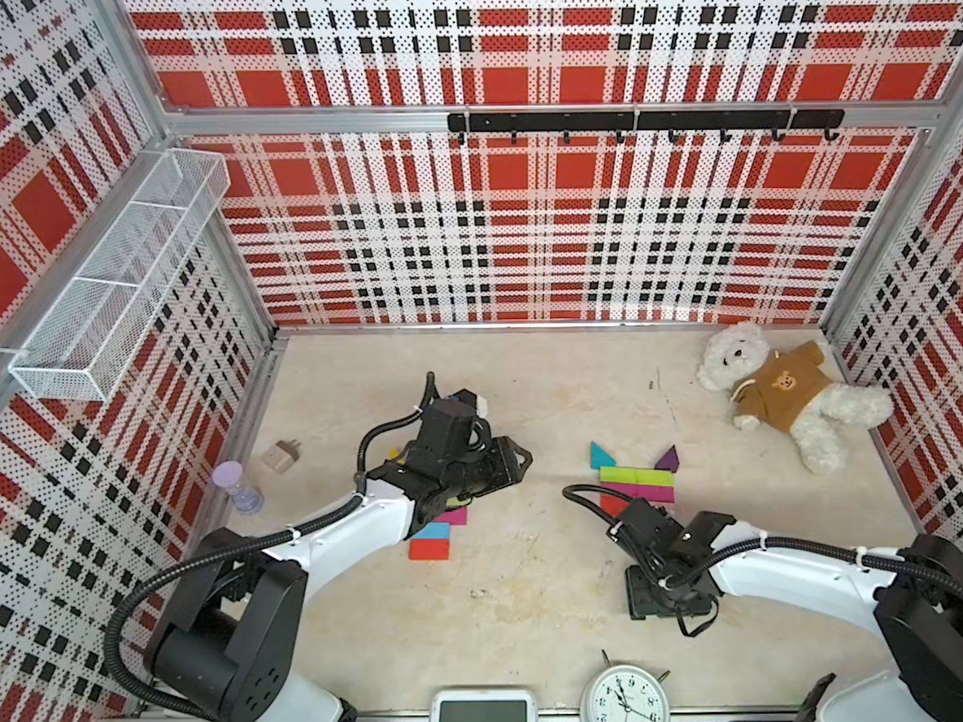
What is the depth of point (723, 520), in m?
0.638
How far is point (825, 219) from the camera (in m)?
1.090
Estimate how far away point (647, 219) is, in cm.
109.6
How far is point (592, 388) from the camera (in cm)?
114.5
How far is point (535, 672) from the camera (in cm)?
81.7
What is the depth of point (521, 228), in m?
1.111
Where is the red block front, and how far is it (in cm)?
(418, 550), 92.8 cm
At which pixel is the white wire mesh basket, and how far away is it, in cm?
(82, 343), 70.2 cm
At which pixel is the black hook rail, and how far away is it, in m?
(459, 124), 0.899 m
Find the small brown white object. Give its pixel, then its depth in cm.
(281, 456), 101.3 cm
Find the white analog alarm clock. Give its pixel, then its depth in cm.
(625, 707), 74.8 cm
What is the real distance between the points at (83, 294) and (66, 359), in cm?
8.6
